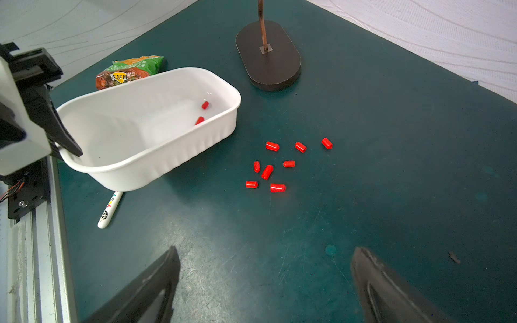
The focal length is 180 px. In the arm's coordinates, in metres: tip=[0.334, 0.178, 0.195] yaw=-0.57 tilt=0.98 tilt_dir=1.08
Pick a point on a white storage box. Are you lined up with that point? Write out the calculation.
White storage box: at (130, 123)
Spot straight below the gripper: (278, 265)
Gap right in the picture ≈ -0.257 m
Gap up in the picture ≈ 0.205 m
Picture right, in the arm's axes = (cos(yaw), sin(yaw)) = (cos(-0.57), sin(-0.57)) = (0.842, -0.540)
Picture up, in the arm's axes = (-sin(yaw), cos(yaw)) = (0.540, 0.842)
Move = gap right * picture right + gap up * picture up = -0.257 * (0.842, -0.540) + 0.205 * (0.540, 0.842) = (-0.106, 0.311) m
Target = tip + move = (0.334, 0.178) + (-0.106, 0.311) = (0.228, 0.489) m
Length of the move = sqrt((-0.106)^2 + 0.311^2) = 0.329 m
Lined up (within 0.02 m)? 0.329 >= 0.02, so no
